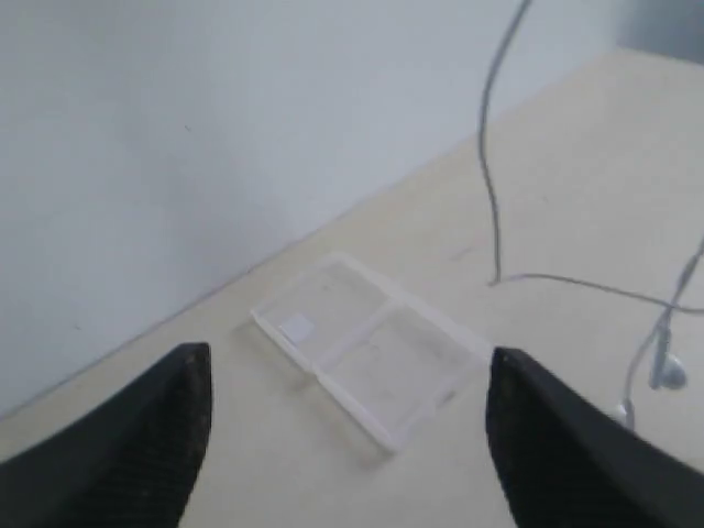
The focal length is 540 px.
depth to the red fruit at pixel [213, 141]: Not found
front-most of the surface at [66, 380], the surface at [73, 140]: The surface at [73, 140]
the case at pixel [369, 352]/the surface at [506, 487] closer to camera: The surface at [506, 487]
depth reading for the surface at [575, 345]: 43.3 cm
